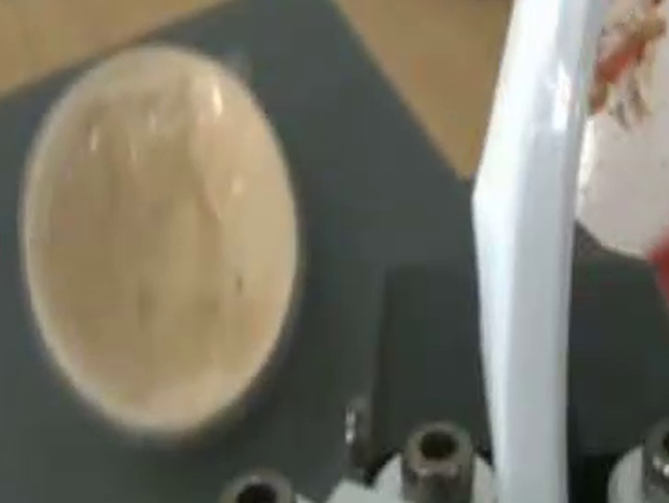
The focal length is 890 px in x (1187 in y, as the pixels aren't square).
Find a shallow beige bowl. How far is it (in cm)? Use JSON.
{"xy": [161, 205], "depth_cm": 57.2}
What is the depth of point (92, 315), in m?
0.504
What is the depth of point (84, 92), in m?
0.548
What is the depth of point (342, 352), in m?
0.562
